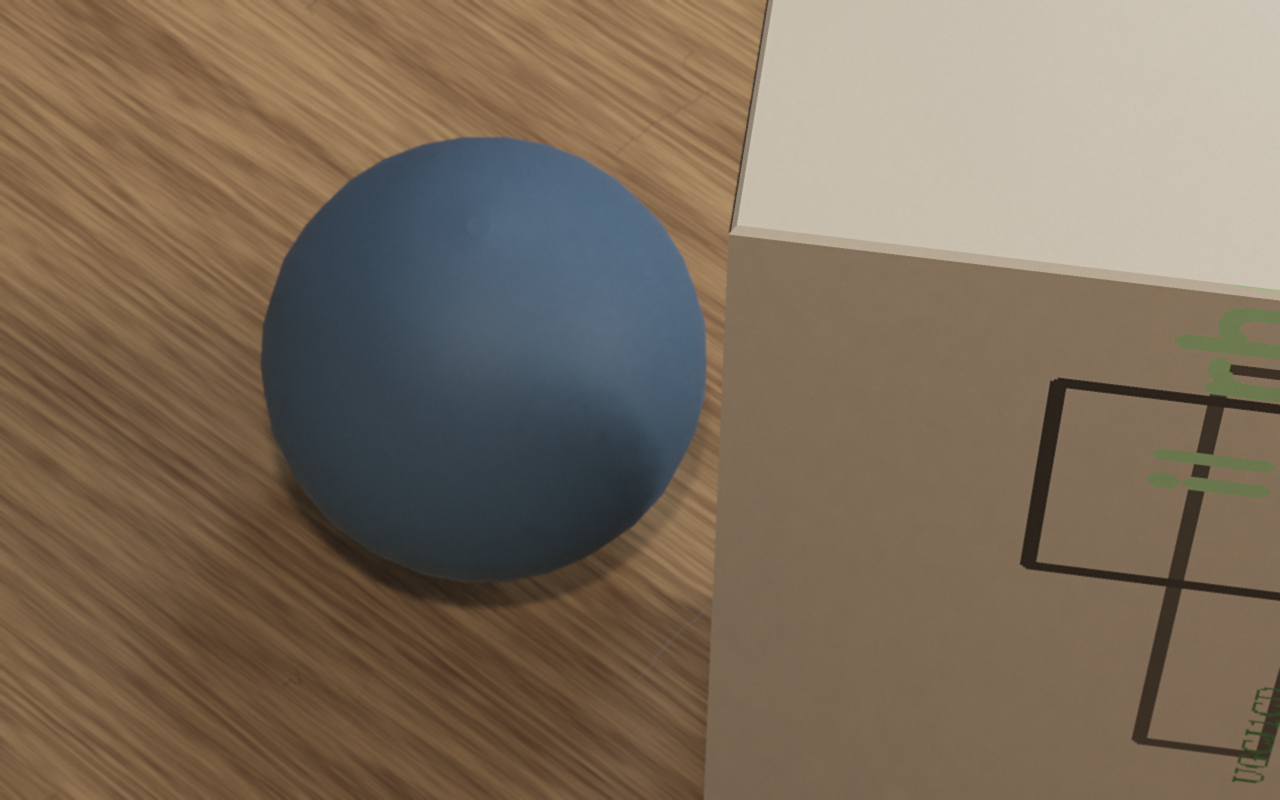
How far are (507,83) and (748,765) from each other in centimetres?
17.2

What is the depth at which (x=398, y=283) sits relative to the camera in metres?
0.56

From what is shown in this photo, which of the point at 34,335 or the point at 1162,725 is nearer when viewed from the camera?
the point at 1162,725

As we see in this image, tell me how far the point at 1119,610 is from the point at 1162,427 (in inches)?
1.60

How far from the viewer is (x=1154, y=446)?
45.1 cm

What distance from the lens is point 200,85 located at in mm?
659

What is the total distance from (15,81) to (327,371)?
0.409 feet

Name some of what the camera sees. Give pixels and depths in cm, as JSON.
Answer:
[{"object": "ball", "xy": [484, 359], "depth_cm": 55.4}]

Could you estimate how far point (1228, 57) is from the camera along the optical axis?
443 millimetres

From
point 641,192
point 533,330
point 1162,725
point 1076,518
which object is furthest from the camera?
point 641,192

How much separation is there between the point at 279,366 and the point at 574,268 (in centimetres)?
4.7

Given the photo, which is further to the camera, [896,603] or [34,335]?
[34,335]

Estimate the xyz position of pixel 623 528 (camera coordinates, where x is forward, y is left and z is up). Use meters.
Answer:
(0.582, 0.002, -0.019)

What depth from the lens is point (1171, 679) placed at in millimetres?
493

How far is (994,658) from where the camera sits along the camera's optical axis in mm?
495

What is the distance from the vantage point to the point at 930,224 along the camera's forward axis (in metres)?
0.43

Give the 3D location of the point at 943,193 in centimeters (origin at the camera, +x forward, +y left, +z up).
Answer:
(43.2, -3.3, 2.3)

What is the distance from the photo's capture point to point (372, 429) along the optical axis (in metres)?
0.56
